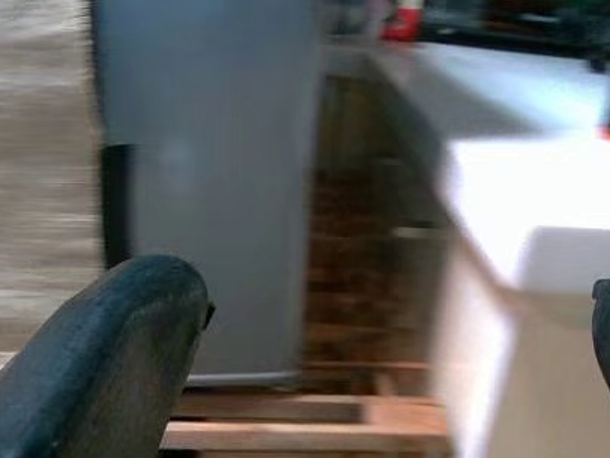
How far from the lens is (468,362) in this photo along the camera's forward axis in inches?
13.55

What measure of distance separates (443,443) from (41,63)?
0.294m

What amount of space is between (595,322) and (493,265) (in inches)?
8.00

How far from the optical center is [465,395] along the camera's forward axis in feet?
1.141

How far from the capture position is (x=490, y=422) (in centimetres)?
32.3

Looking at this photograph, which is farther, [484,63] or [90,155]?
[484,63]

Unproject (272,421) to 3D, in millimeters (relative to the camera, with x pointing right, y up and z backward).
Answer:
(-19, -117, -374)

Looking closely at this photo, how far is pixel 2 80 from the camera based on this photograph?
0.922 feet

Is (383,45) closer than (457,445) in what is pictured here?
No

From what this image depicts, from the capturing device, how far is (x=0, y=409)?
0.058 m

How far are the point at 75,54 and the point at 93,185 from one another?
61 millimetres

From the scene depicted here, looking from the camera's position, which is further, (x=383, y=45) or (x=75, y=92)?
(x=383, y=45)

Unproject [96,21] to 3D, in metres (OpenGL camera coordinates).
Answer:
(-0.092, 0.092, -0.279)

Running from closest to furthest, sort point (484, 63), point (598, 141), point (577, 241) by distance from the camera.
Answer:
1. point (577, 241)
2. point (598, 141)
3. point (484, 63)

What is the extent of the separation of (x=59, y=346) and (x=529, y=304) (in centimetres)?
25.9

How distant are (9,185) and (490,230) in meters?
0.229

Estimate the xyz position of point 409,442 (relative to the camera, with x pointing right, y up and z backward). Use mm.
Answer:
(63, -127, -362)

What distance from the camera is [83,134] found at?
29.2 cm

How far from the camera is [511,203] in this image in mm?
270

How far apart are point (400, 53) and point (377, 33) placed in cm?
10.7

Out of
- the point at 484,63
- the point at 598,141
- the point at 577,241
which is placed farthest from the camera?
the point at 484,63

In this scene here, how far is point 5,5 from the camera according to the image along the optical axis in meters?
0.272

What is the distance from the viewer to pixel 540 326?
293 mm
